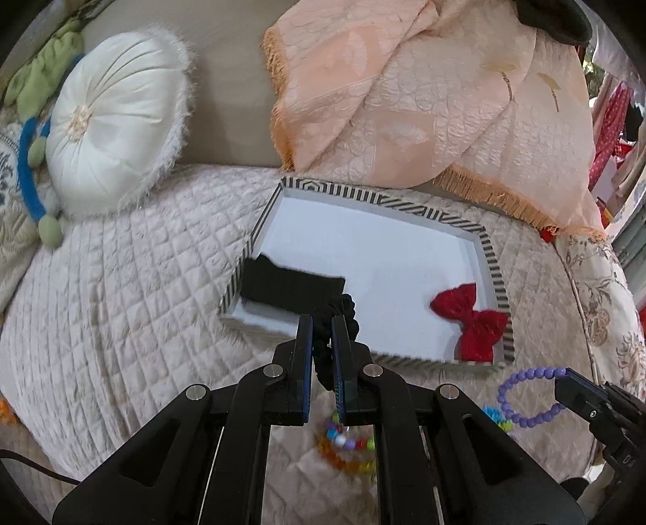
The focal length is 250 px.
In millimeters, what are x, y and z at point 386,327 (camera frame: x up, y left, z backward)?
(-68, -73, -260)

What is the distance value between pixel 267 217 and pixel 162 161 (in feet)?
0.679

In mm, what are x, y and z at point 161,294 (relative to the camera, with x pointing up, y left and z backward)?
(-36, 194, -260)

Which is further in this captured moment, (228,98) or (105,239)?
(228,98)

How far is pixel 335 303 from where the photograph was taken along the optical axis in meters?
0.145

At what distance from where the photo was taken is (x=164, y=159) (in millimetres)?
313

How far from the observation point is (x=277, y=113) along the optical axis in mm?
320

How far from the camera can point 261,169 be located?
45.3 centimetres

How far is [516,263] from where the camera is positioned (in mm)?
347

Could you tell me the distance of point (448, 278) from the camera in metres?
0.308

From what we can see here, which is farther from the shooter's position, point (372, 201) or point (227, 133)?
point (227, 133)

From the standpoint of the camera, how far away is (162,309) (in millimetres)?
249

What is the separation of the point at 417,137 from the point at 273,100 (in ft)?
0.822

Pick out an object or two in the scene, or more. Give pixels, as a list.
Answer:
- black scrunchie (336, 311)

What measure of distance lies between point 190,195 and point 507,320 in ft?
1.659

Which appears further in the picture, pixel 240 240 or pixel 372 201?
pixel 372 201

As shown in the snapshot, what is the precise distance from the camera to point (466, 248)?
34.7cm

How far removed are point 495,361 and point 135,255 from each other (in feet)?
1.640
